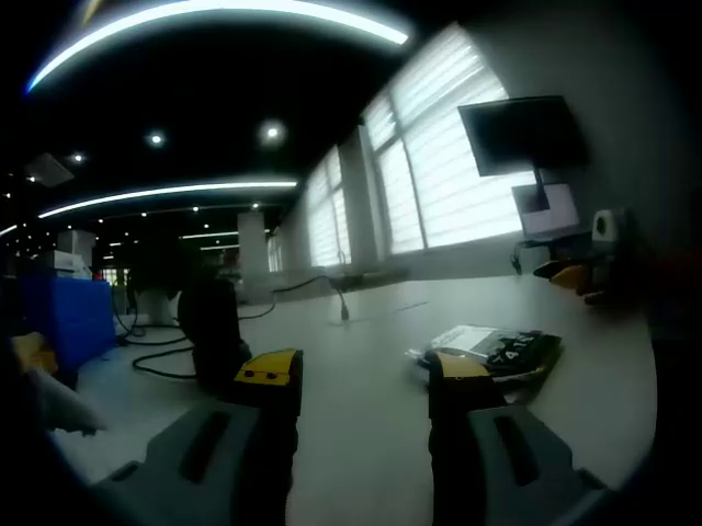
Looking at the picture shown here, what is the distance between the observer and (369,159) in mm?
2545

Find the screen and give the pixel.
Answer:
(545, 208)
